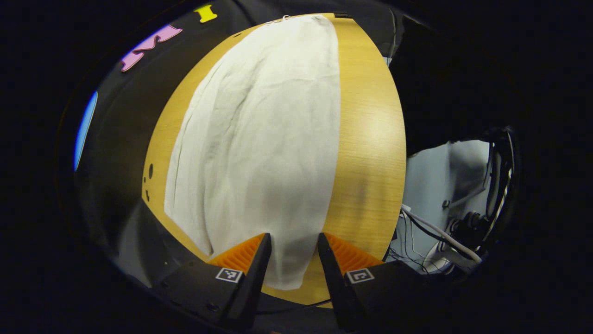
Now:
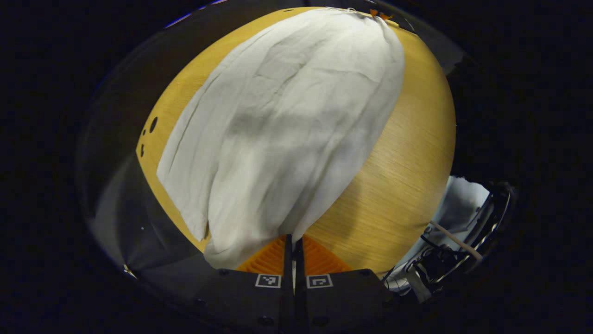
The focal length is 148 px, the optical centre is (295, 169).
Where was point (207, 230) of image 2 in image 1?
[213, 247]
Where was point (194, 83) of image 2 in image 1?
[174, 127]
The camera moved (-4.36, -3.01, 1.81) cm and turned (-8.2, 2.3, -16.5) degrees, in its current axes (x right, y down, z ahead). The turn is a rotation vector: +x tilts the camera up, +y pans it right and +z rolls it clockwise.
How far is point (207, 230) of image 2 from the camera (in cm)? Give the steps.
Match in image 1: (213, 247)
Lens distortion: too large to triangulate
Depth by eye ≈ 17.3 cm
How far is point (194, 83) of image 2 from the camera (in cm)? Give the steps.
Match in image 1: (174, 127)
Lens distortion: too large to triangulate
Depth by eye ≈ 21.7 cm
